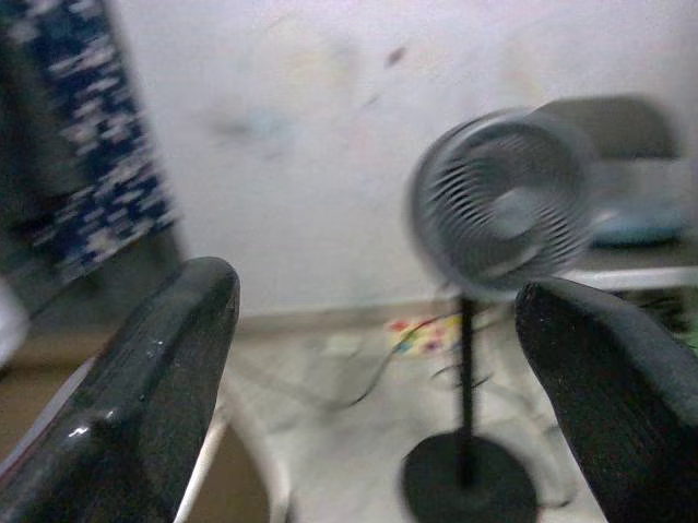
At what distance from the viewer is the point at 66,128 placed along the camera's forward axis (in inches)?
35.34

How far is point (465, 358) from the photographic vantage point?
799mm

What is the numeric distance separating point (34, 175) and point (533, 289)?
0.891 m

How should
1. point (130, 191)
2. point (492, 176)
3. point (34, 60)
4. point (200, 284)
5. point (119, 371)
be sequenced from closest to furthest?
point (119, 371)
point (200, 284)
point (492, 176)
point (34, 60)
point (130, 191)

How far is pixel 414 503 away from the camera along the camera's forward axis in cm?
89.9

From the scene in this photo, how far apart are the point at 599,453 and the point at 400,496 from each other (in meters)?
0.978

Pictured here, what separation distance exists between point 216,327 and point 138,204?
109.0 centimetres

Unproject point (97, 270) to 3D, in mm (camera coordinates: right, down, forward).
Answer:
(-570, 20, 1008)

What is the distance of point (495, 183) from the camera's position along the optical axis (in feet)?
1.931

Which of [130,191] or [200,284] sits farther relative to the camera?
[130,191]

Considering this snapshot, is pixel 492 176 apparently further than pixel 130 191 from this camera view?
No

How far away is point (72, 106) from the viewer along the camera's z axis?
2.981 ft

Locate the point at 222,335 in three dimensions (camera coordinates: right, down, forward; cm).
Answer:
(-2.5, 1.5, 8.9)

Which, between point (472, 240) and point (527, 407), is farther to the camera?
point (527, 407)

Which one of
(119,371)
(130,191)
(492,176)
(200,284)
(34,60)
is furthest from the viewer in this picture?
(130,191)

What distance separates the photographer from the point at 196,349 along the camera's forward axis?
7.4 cm

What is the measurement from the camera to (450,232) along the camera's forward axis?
0.600m

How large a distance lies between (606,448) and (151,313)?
0.077m

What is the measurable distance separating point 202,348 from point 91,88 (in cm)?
107.9

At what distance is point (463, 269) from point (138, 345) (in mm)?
586

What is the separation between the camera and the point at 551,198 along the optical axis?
0.606m

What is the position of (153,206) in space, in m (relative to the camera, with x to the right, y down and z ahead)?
(-0.478, -0.133, 1.088)

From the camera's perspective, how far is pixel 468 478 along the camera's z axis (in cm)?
90.5
